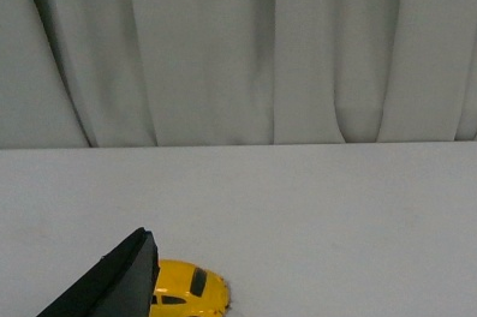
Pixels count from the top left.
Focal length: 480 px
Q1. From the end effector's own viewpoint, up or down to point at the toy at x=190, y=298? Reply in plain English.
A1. Down.

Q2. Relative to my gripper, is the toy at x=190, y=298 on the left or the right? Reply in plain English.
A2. Left for the toy at x=190, y=298.

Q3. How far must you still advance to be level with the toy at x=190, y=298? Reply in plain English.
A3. Roughly 6.9 in.

